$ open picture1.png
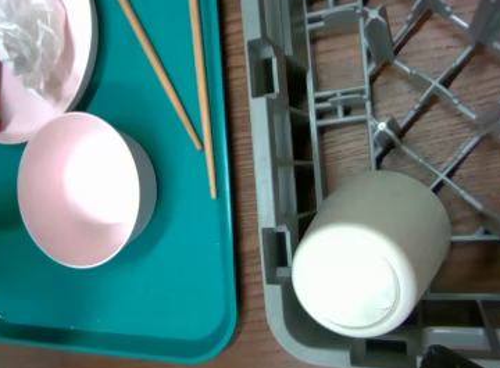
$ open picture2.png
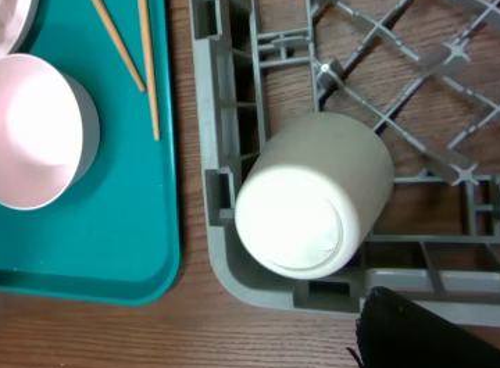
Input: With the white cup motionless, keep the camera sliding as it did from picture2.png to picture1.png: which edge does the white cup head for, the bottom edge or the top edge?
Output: the bottom edge
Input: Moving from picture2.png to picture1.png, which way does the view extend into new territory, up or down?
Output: up
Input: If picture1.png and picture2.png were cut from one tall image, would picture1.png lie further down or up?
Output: up
